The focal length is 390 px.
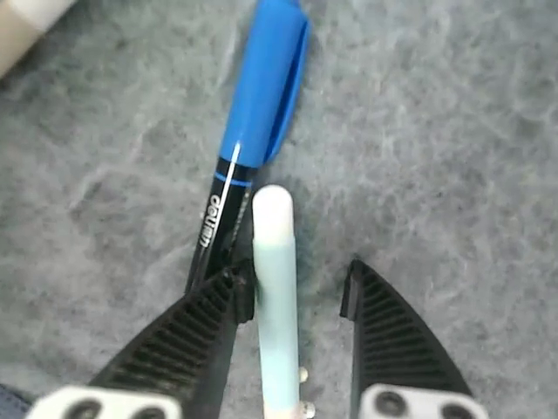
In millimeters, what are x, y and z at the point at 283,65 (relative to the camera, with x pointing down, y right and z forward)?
(-35, -1, 96)

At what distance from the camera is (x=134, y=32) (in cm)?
10.1

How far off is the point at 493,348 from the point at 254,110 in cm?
10.7

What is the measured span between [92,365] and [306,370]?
0.230 ft

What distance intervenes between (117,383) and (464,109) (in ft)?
0.352

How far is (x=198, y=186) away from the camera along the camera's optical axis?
112mm

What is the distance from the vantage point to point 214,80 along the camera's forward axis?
0.104 m

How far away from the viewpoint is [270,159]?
108mm

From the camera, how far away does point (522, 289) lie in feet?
0.402

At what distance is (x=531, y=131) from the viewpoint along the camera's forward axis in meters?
0.109

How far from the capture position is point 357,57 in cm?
10.3

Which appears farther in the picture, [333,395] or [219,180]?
[333,395]

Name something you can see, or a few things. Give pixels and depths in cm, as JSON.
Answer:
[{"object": "blue-capped pen", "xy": [257, 97], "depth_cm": 9.7}, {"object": "pale green pen", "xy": [275, 289], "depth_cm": 11.3}]

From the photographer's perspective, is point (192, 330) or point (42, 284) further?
point (42, 284)

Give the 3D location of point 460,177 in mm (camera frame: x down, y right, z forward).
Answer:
(-9, 49, 112)

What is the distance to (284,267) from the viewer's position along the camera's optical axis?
0.112 m

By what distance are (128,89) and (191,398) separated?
78 millimetres

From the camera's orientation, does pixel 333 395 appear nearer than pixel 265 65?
No
